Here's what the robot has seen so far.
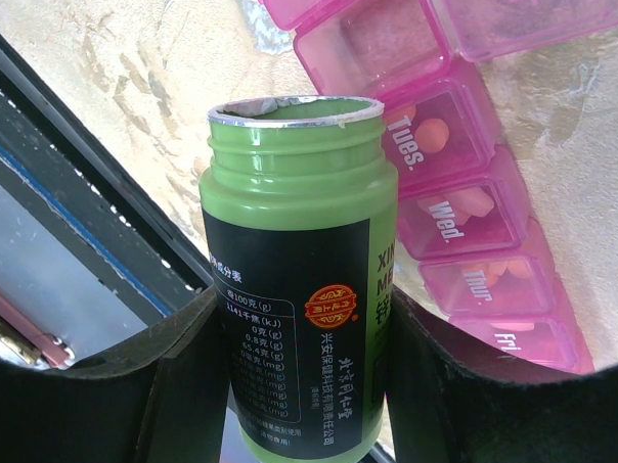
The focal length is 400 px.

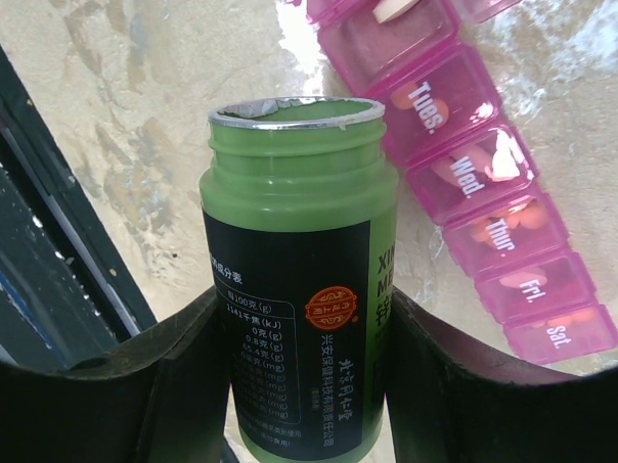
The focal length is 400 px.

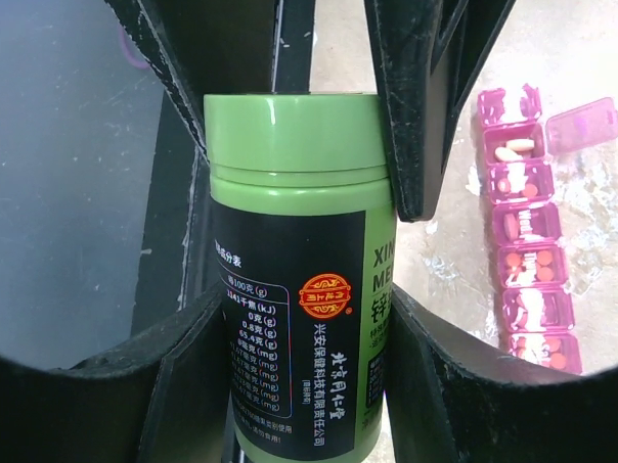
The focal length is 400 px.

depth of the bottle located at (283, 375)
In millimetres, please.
102 mm
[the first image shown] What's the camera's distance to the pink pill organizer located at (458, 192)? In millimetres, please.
118 mm
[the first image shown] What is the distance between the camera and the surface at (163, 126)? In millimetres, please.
197 mm
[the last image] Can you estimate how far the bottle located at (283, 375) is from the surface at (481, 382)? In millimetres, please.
54 mm
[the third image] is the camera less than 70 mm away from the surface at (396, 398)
nope
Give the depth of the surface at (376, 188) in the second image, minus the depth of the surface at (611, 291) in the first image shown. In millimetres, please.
-52 mm
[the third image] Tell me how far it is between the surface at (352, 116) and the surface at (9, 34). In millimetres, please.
596 mm
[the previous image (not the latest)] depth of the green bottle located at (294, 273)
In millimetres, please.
88 mm
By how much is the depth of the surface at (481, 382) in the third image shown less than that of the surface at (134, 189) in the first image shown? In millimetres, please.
189 mm
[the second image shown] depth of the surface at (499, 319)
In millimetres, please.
173 mm
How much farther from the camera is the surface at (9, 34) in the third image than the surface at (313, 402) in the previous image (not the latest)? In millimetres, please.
389 mm
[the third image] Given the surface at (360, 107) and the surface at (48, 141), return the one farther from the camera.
the surface at (48, 141)
